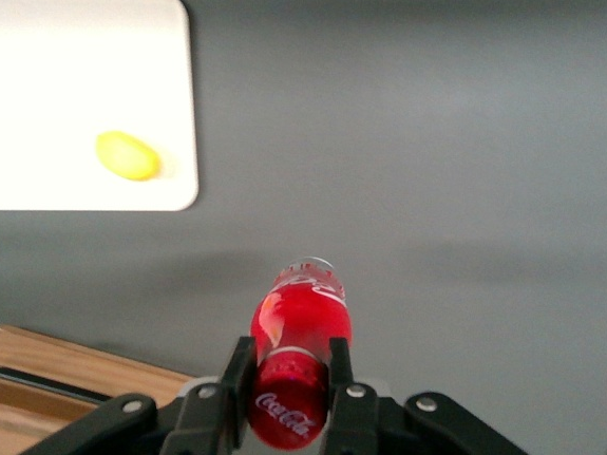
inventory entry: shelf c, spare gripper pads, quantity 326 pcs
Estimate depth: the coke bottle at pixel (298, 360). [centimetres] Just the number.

13.1

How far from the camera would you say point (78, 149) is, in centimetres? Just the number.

51.7

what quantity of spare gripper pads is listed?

the entry lists 326 pcs.

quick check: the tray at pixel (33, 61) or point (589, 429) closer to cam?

tray at pixel (33, 61)

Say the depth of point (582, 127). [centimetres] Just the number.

50.7

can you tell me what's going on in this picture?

a black gripper is reaching over a grey surface with a red bottle between its fingers, near a white tray-like board with a yellow oval object on it and some wood at the lower left.

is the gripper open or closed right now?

it's partly open, with its fingers apart on either side of something.

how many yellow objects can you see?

there's just one.

